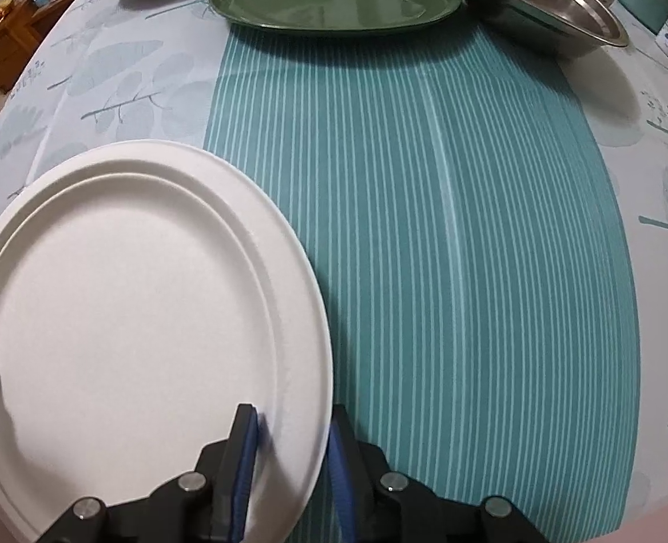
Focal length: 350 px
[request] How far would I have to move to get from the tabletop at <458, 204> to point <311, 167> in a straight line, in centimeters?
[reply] ~6.8 centimeters
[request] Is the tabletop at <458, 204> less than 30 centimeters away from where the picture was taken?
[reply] Yes
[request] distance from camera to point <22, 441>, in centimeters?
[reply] ~11.1 centimeters
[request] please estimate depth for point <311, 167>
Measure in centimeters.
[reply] ~15.5 centimeters
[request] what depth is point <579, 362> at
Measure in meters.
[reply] ~0.129 meters
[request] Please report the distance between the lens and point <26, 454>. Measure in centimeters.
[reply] ~10.9 centimeters
